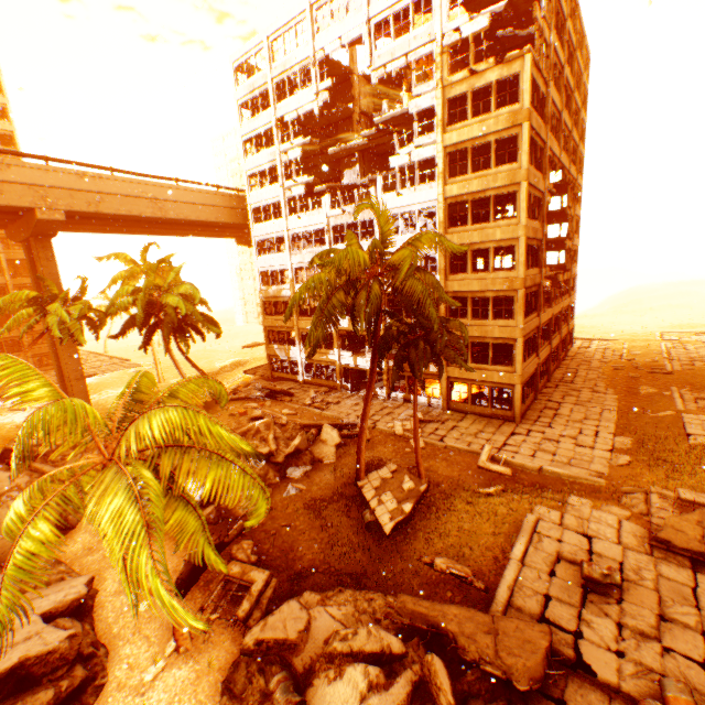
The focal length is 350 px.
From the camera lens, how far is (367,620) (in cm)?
995

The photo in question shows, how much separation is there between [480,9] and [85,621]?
123 feet

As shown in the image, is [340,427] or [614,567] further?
[340,427]

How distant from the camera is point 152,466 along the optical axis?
21.9ft

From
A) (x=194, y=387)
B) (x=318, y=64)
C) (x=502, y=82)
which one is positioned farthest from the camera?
(x=318, y=64)

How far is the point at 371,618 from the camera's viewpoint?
398 inches

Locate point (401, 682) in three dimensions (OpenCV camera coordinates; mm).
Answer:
(1048, 7056, 7539)

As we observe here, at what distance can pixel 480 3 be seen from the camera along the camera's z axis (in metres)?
23.1

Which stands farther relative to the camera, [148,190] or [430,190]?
[148,190]

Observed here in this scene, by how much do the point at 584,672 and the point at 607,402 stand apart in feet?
71.1

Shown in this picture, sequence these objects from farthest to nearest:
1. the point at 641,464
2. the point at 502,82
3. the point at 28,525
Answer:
the point at 502,82 → the point at 641,464 → the point at 28,525

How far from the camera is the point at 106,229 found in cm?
3625

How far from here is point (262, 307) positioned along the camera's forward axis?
3659cm

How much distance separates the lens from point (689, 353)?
3528 centimetres

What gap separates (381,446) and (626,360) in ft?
94.2

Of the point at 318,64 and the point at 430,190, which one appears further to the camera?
the point at 318,64

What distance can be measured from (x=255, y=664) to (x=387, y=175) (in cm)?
2947

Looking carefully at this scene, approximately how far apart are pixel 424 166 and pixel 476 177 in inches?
278

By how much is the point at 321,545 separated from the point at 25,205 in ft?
97.0

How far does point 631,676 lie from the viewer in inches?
316

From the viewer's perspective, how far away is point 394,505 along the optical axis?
15.1 metres

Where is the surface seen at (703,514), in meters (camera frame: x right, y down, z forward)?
(12.04, 5.58, 12.10)

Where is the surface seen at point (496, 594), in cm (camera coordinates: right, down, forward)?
(417, 701, 1023)
